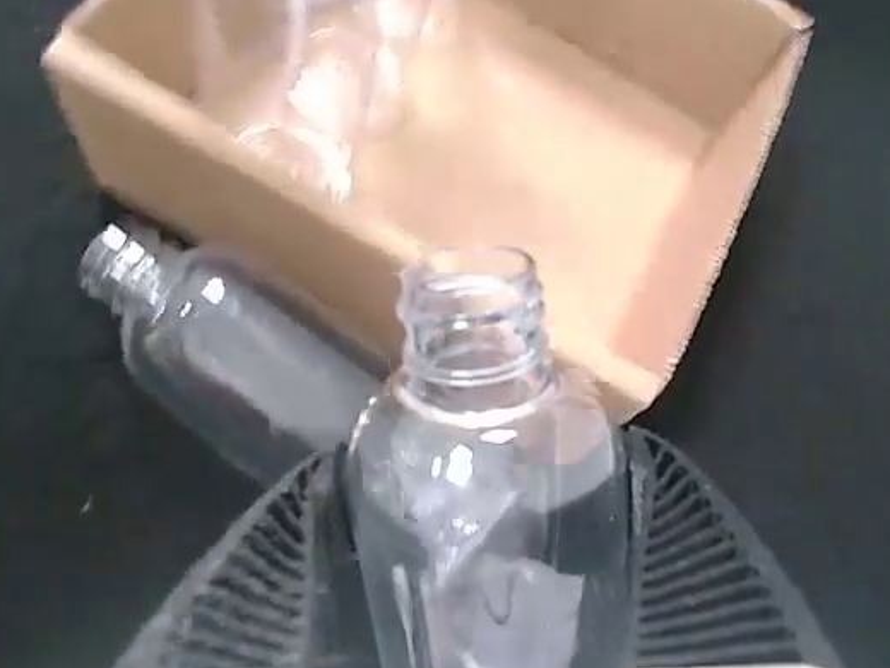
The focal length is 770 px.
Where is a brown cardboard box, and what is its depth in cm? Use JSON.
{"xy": [599, 139], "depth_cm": 26.1}
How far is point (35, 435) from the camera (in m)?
0.183
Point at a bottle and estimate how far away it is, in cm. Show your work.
Pixel: (490, 490)
Edges: (354, 510), (629, 505)
Span in pixels = √((629 − 354)² + (510 − 505)²) = 275 px
True span ≈ 4.0 cm
Distance from the camera = focal length × true span / span in pixels = 770 × 4.0 / 275 = 11.2 cm
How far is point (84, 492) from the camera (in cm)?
18.1
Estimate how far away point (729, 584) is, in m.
0.095
